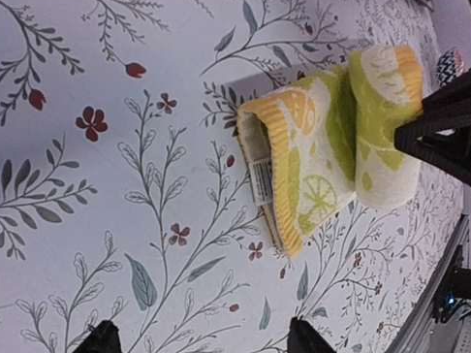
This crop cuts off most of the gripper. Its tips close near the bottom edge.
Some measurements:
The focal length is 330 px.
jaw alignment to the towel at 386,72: 0.12 m to the right, 0.06 m up
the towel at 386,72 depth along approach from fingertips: 0.13 m
